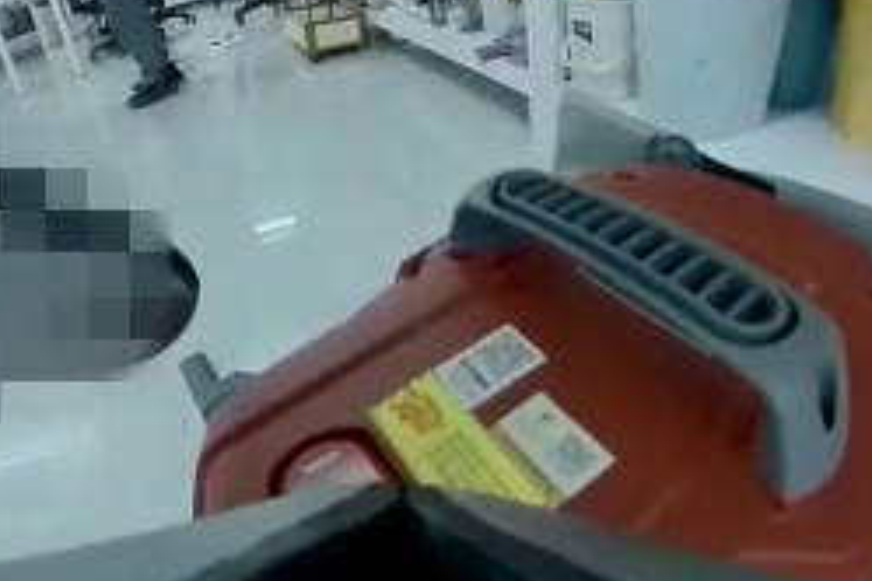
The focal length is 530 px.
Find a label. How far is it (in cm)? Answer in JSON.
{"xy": [499, 355], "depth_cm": 17.1}
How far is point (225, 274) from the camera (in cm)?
104.5
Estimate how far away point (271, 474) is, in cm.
15.5
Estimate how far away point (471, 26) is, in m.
1.663
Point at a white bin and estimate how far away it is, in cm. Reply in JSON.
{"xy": [709, 1], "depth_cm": 64.8}
